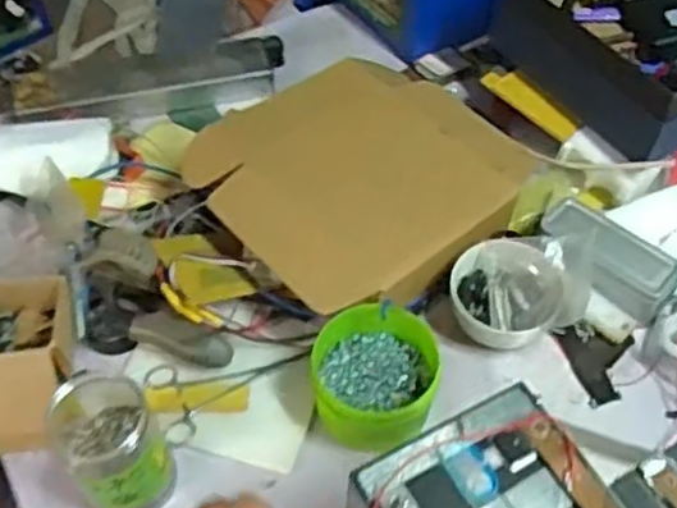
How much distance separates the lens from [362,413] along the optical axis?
2.563 feet

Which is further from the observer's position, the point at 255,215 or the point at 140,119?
the point at 140,119

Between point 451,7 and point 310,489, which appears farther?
point 451,7

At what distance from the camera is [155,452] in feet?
2.353

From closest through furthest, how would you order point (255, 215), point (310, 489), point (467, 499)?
point (467, 499)
point (310, 489)
point (255, 215)

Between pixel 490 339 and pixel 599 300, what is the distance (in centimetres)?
12.4

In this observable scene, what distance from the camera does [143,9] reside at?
7.425 ft

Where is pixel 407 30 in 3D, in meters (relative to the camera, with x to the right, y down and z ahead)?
(0.089, -0.288, 1.080)

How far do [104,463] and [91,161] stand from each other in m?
0.377

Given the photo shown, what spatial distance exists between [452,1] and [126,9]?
1.392 meters

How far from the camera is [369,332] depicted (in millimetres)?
825

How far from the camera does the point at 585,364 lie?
846 mm

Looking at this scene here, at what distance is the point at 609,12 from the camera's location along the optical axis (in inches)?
41.63

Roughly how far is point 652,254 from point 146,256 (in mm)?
505

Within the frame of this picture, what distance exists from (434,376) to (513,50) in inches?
17.86

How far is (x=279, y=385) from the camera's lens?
82.9 centimetres

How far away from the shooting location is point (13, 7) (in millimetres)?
2134

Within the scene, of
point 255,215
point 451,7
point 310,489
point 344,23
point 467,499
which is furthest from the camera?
point 344,23

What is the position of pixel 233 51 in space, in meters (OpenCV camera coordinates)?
(-0.133, -0.257, 1.079)

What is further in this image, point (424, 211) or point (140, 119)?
point (140, 119)

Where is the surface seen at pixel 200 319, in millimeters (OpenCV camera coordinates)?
(-134, 64, 824)

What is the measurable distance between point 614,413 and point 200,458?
40.4cm

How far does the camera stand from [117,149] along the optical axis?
101.3 cm
